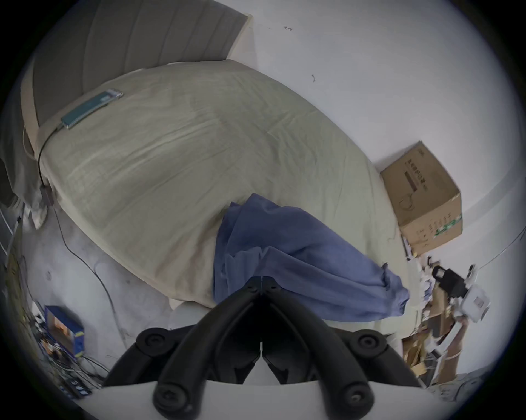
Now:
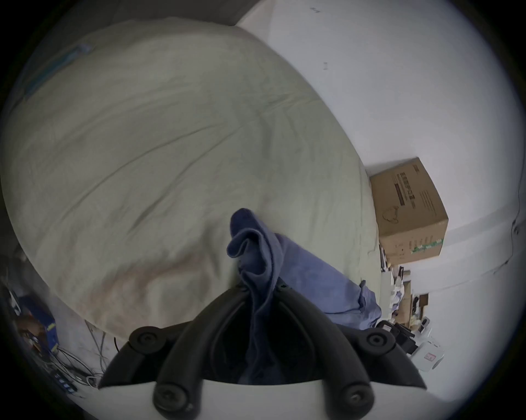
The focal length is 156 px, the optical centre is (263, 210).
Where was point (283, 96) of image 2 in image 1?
[282, 115]
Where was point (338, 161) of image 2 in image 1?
[342, 161]
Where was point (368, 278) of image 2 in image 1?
[392, 263]
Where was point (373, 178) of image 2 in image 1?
[384, 172]
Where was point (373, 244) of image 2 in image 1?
[392, 232]
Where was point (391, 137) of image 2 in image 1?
[390, 129]
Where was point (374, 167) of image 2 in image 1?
[382, 162]
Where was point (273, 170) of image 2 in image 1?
[283, 172]
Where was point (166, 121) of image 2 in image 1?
[202, 145]
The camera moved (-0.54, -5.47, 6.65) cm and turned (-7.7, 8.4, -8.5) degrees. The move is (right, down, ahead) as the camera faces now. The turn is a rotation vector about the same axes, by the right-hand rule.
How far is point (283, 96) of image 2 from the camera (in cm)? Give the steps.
Match in image 1: (282, 115)
Lens distortion: too large to triangulate
Depth: about 36.8 cm
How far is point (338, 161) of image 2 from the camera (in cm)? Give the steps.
Match in image 1: (342, 161)
Lens distortion: too large to triangulate
Depth: about 51.0 cm
